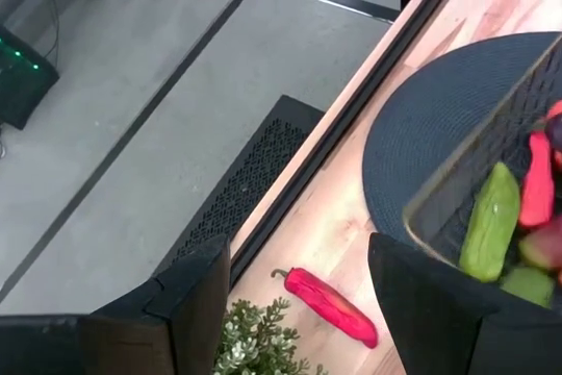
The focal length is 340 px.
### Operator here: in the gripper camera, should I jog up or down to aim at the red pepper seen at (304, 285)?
Down.

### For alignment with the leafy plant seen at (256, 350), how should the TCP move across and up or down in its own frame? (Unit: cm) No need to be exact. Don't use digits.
Two centimetres to the left, seventeen centimetres down.

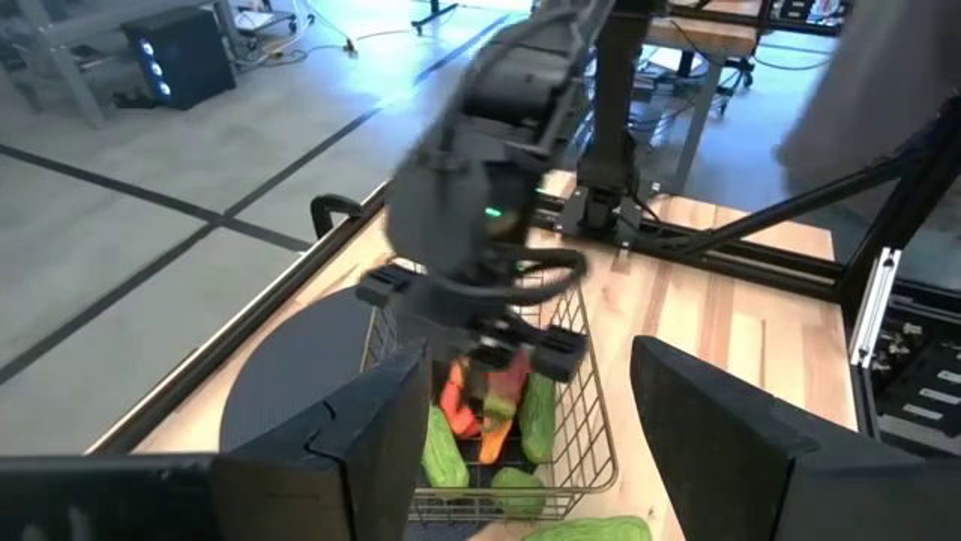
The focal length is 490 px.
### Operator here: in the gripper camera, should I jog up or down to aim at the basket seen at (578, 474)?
Down.

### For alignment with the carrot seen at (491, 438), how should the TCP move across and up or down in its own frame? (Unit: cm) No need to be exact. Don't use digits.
Zero centimetres to the left, twenty-seven centimetres down.

